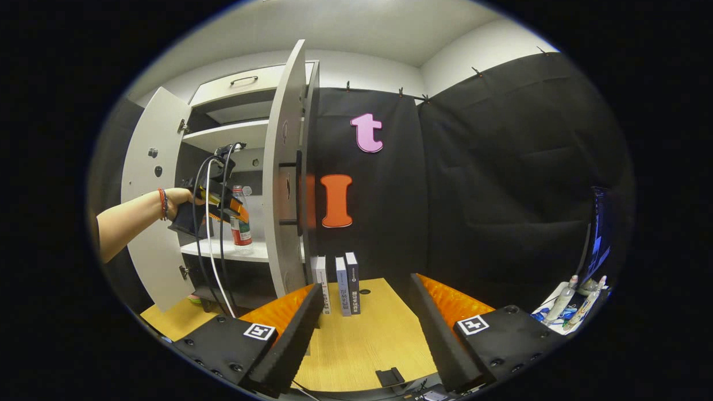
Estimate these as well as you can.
Question: I need to know which is nearer the camera, pixel (280, 200) or pixel (257, 303).
Answer: That's pixel (280, 200).

Question: Check whether pixel (373, 159) lies at a greater depth than pixel (237, 96).
Answer: Yes.

Question: Along the viewing direction, how far away is pixel (351, 200)?
Answer: Roughly 101.8 centimeters.

Question: For this image, determine the depth of pixel (308, 263).
Answer: About 48.0 centimeters from the camera.

Question: Judging from the image, how far is pixel (308, 263) from pixel (237, 96)?
Answer: Around 75.0 centimeters, point to point.

